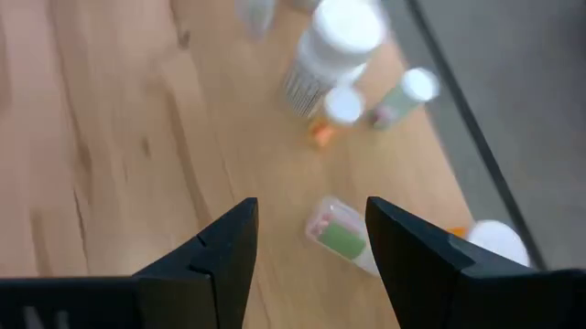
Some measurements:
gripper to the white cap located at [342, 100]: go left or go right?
right

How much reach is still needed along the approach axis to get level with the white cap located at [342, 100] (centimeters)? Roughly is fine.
10

